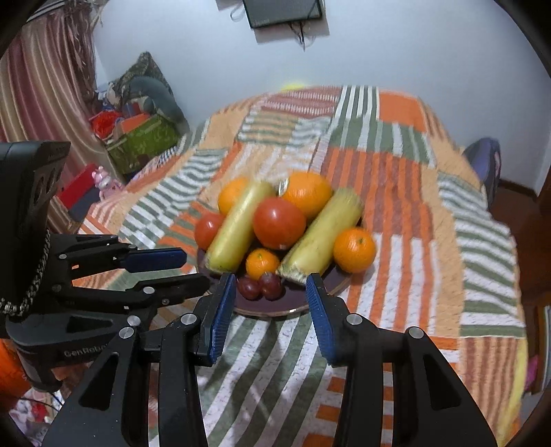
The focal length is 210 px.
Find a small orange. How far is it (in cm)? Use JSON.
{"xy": [354, 249], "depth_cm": 15.7}
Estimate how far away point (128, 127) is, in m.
1.08
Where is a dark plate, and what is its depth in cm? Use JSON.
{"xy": [335, 280], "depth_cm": 17.4}
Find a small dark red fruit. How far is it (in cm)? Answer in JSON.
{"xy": [270, 283], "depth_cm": 17.9}
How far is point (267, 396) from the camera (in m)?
0.12
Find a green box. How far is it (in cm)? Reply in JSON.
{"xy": [155, 135], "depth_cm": 128.5}
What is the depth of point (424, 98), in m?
0.79
